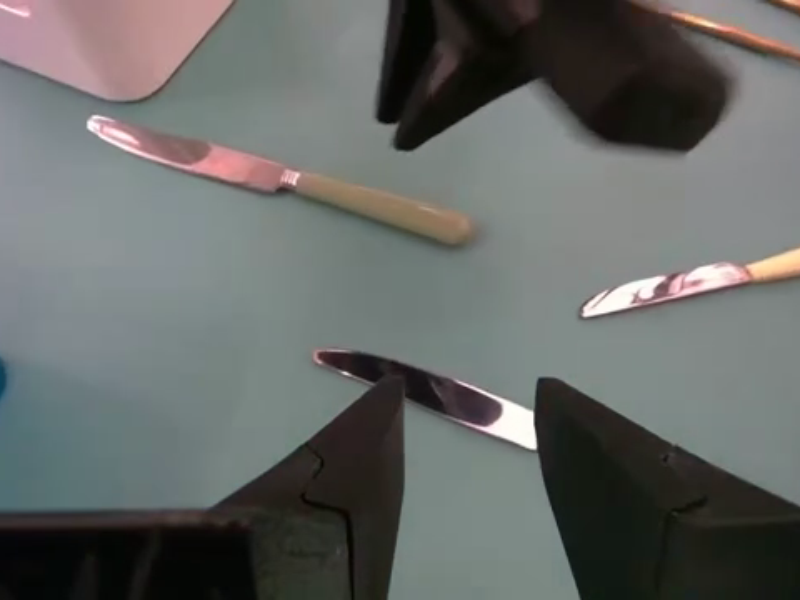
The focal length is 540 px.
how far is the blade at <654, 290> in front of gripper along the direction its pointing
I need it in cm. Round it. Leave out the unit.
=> 18
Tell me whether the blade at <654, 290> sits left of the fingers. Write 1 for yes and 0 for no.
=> 0
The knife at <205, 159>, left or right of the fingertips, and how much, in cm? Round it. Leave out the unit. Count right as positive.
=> -13
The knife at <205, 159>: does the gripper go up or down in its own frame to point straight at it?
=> up
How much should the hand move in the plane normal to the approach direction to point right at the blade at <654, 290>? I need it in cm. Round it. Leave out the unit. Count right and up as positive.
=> [11, -4]
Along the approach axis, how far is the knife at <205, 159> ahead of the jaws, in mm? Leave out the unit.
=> 202
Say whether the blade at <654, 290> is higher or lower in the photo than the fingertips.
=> higher
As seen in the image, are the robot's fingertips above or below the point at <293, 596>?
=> above
